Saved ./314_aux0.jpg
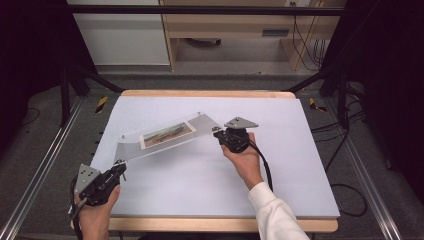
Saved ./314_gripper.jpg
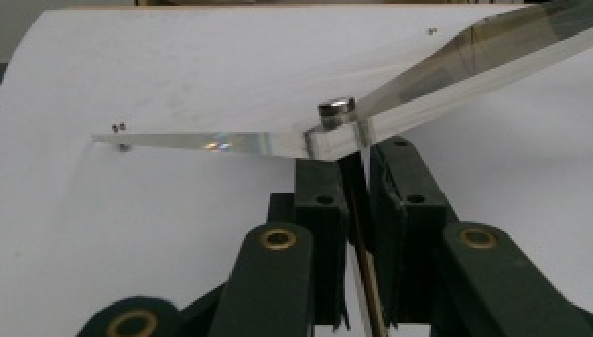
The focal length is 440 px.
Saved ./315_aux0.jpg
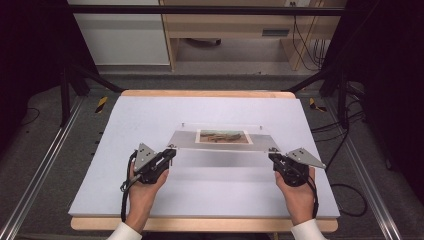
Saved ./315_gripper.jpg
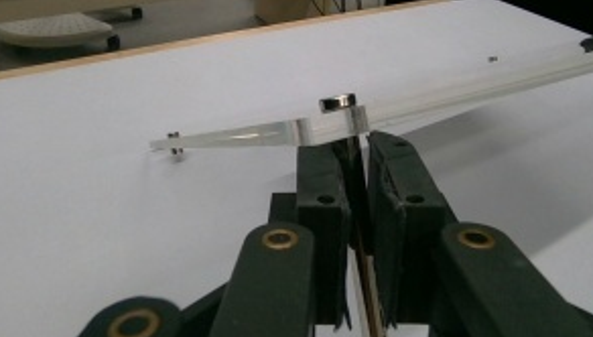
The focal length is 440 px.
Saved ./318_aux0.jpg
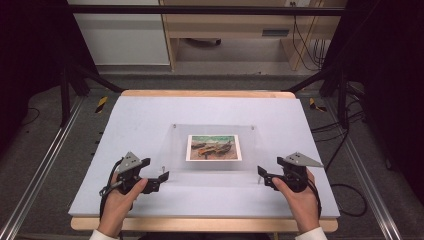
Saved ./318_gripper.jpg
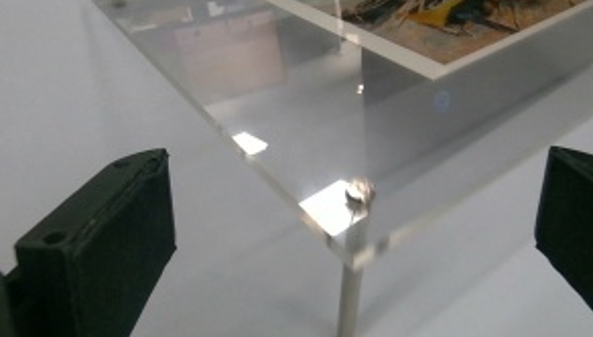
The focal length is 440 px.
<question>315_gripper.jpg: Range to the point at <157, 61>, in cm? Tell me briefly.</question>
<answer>Around 39.9 centimetres.</answer>
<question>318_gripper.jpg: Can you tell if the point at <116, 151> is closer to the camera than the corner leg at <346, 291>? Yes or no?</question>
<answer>No.</answer>
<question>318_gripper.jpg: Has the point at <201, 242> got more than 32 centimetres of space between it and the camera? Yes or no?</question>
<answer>No.</answer>
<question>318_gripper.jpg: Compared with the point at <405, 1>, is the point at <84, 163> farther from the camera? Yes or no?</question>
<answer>No.</answer>
